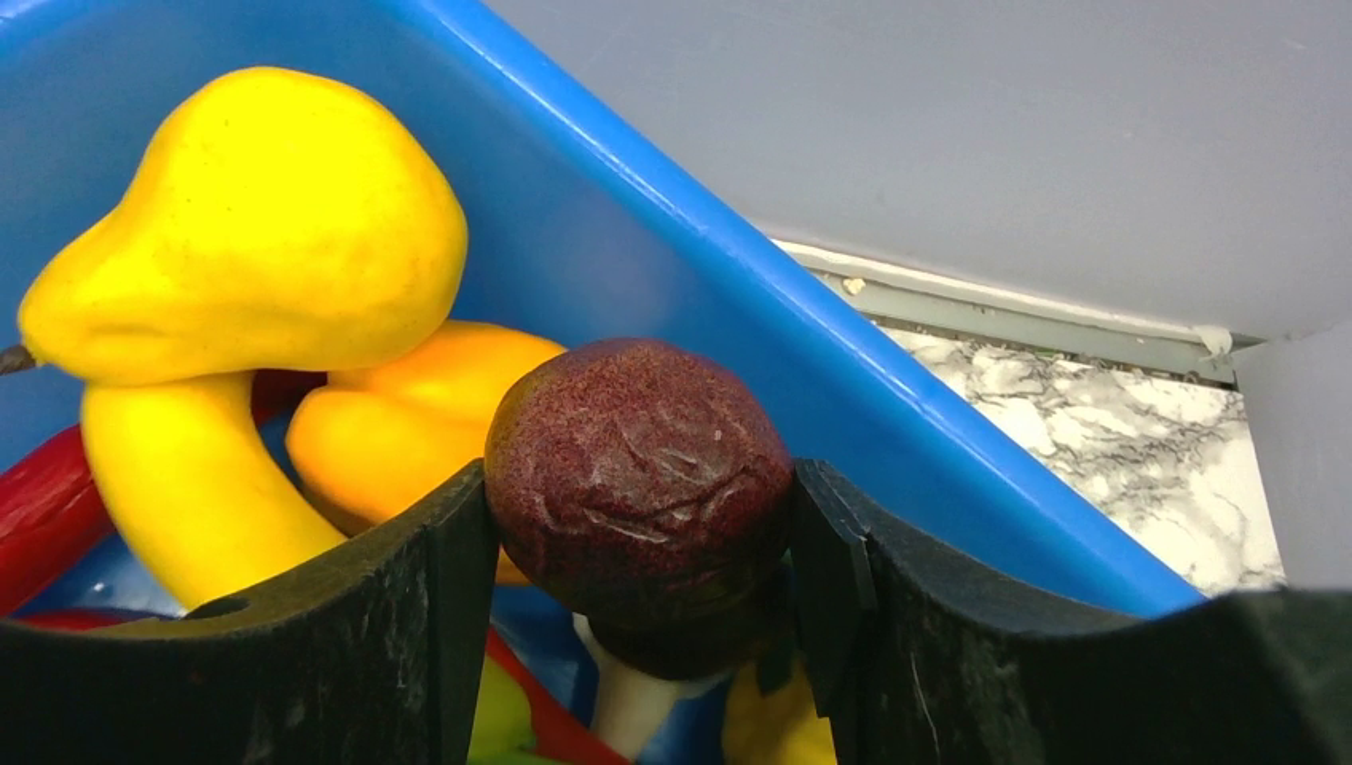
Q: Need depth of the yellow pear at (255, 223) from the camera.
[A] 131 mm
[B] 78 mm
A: [A]
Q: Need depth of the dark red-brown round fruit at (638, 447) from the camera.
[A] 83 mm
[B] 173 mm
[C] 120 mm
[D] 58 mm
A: [C]
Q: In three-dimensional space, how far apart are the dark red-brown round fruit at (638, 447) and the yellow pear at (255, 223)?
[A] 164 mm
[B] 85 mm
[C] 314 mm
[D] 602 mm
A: [B]
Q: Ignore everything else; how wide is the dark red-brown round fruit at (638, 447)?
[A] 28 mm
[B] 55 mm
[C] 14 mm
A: [B]
